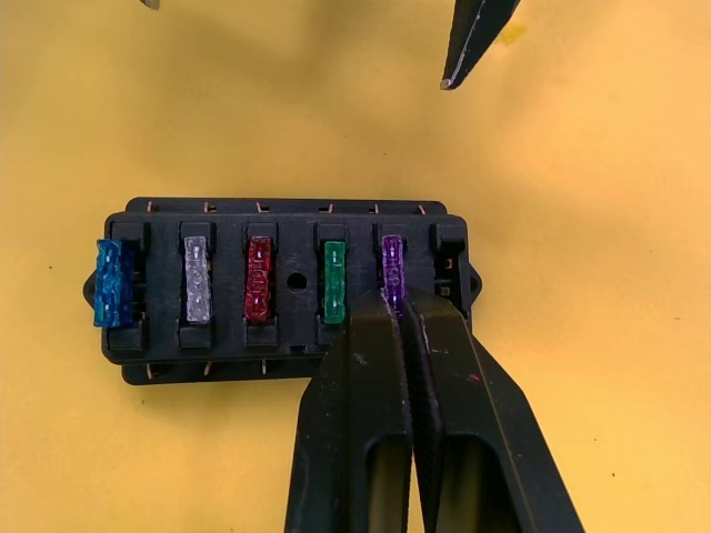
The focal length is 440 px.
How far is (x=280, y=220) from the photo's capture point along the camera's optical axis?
11.2cm

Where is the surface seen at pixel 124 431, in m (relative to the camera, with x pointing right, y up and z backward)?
(-0.062, -0.044, -0.115)

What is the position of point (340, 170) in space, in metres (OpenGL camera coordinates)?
(-0.005, 0.030, -0.135)

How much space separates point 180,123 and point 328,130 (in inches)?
1.80

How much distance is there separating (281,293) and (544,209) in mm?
86

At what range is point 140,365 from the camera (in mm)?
112

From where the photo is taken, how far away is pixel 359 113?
13.8cm

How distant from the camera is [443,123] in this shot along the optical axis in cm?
13.9

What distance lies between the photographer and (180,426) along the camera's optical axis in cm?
11.6

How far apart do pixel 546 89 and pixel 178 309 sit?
0.134 metres

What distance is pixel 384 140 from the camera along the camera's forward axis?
0.137 meters

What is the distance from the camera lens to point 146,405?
4.59 inches

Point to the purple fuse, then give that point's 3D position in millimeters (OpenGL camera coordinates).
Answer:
(391, 261), at (9, 1, -109)

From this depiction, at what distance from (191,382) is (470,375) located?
0.261 feet

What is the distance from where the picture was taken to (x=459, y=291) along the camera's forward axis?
4.59 inches
